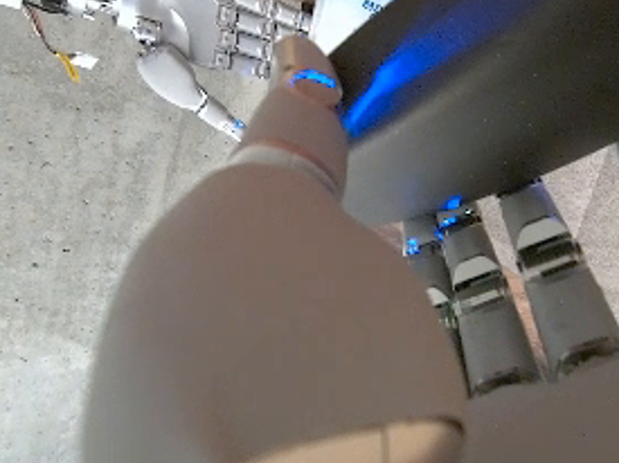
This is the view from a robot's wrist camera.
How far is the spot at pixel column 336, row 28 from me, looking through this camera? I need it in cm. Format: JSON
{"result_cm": 39.4}
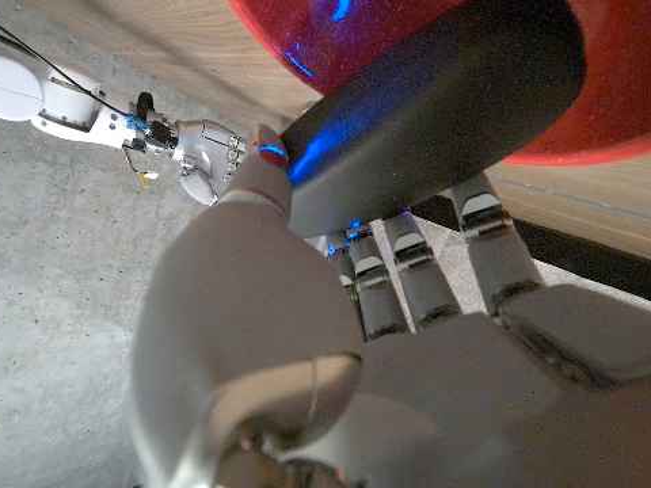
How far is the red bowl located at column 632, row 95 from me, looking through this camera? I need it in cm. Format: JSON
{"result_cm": 11.2}
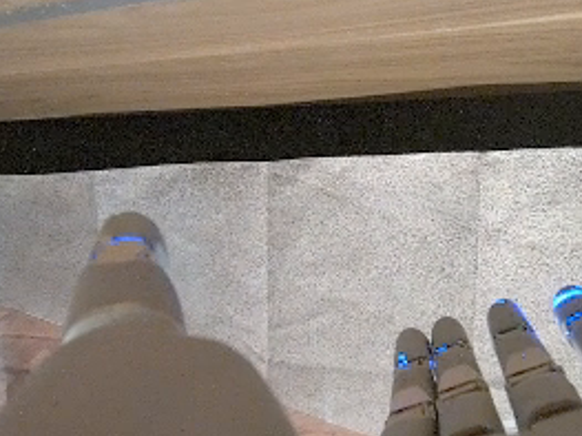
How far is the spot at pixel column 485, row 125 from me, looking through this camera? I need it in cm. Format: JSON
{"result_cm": 45.3}
